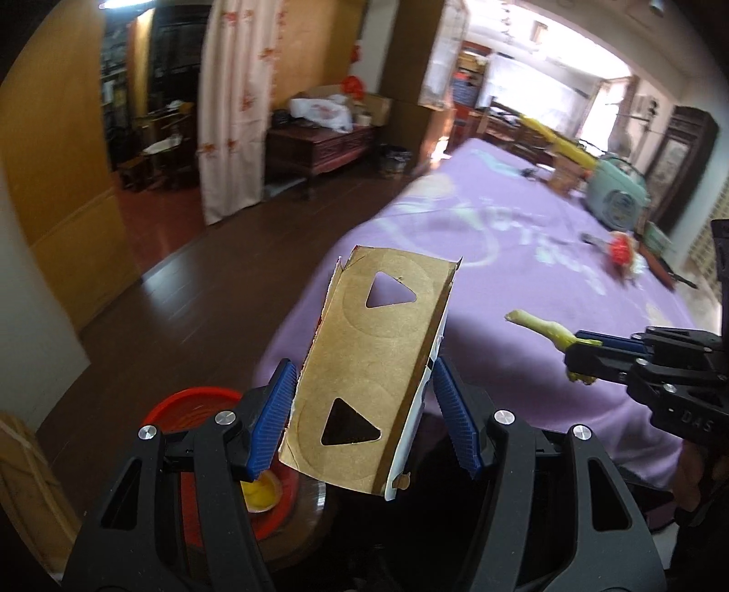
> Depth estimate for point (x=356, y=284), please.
Looks like 5.2 in.
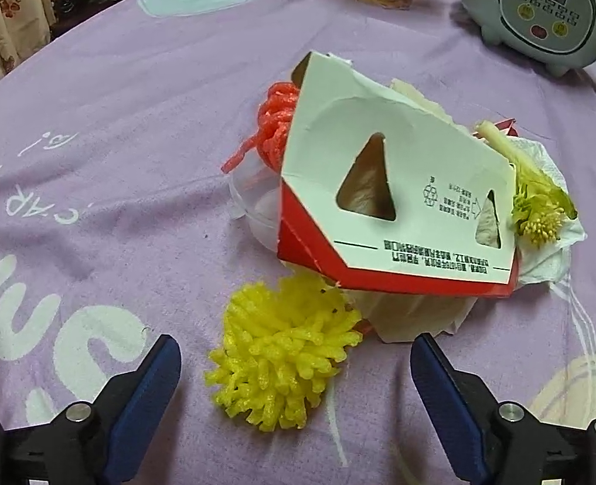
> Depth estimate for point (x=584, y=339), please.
Looks like 5.5 in.
